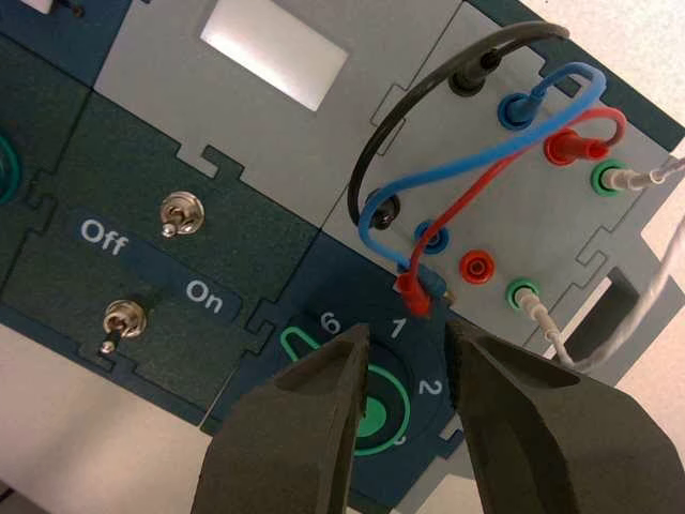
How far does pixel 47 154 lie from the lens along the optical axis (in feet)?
0.603

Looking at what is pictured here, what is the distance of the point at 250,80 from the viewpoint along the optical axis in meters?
0.171

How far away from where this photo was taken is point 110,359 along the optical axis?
206mm

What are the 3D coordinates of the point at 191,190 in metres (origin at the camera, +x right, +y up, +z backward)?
(-0.059, 0.026, -0.183)

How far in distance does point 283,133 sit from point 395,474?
160 mm

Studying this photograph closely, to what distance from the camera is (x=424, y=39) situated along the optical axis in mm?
162

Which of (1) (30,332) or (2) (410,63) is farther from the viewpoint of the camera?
(1) (30,332)

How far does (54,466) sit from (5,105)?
0.264 meters

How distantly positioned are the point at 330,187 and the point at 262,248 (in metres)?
0.037

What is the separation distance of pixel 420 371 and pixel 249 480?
13.6 centimetres

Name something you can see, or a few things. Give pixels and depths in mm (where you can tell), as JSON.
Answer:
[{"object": "empty red socket", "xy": [478, 266], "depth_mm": 180}, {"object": "red wire", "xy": [488, 178]}]

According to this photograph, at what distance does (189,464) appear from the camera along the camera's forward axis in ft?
1.057

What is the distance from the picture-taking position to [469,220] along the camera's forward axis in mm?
177

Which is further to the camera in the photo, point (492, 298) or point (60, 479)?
point (60, 479)

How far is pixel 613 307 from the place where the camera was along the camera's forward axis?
0.192 meters

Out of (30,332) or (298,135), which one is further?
(30,332)

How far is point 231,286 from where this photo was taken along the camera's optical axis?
192mm

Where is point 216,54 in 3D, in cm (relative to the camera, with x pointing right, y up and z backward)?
(-4.5, 7.4, -17.0)
